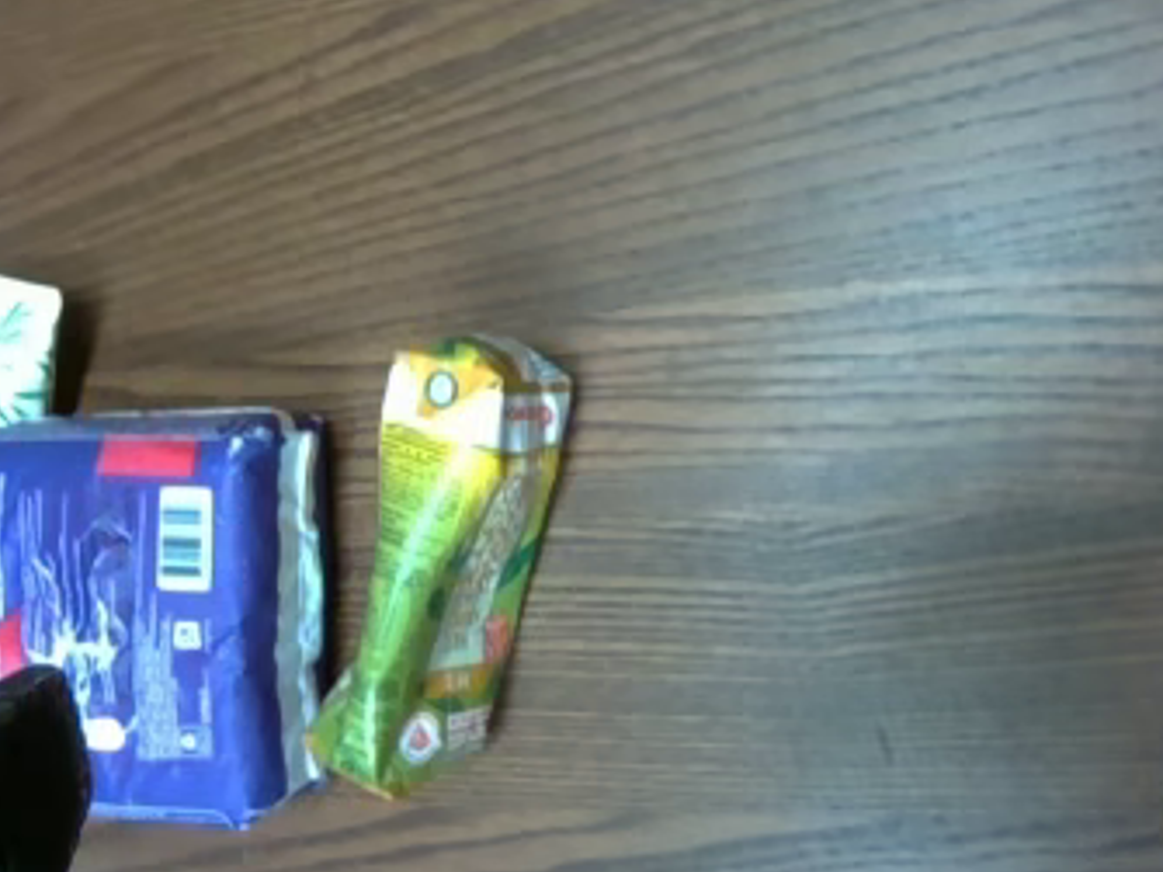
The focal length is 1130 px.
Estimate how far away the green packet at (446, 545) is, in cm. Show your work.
Physical span ≈ 14.4 cm
Edge pixels: (390, 795), (493, 337)
Apparent span = √((493 − 390)² + (795 − 337)²) = 469 px
Distance = focal length × physical span / apparent span = 1130 × 14.4 / 469 = 34.7 cm
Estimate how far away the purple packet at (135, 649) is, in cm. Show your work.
Physical span ≈ 13.3 cm
Edge pixels: (135, 415), (135, 818)
Apparent span = 818 − 415 = 403 px
Distance = focal length × physical span / apparent span = 1130 × 13.3 / 403 = 37.3 cm
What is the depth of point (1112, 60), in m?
0.337
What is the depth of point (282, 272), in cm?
42.3
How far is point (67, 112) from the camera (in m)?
0.460
